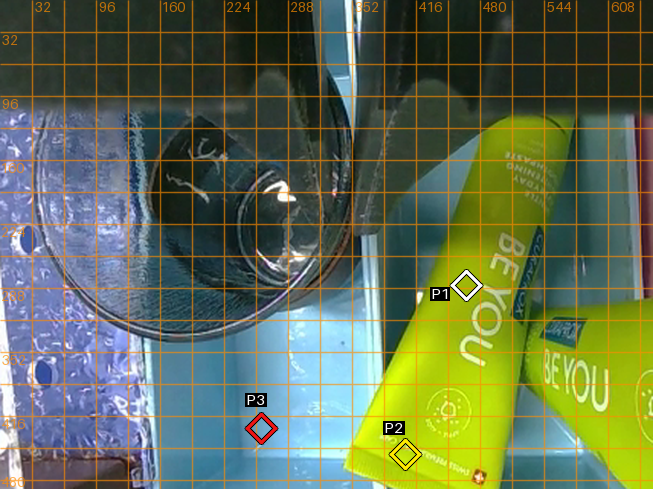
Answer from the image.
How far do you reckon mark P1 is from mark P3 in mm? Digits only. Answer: 124
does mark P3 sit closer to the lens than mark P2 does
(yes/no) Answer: no
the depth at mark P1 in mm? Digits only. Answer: 174
